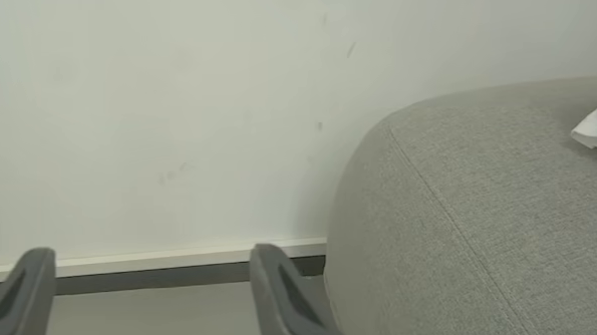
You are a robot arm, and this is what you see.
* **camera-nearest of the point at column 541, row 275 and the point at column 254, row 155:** The point at column 541, row 275.
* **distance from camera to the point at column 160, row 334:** 661 mm.
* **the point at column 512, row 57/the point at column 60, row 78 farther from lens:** The point at column 512, row 57.
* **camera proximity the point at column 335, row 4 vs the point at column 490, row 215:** The point at column 490, row 215.
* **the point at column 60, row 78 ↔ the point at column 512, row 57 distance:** 524 mm.
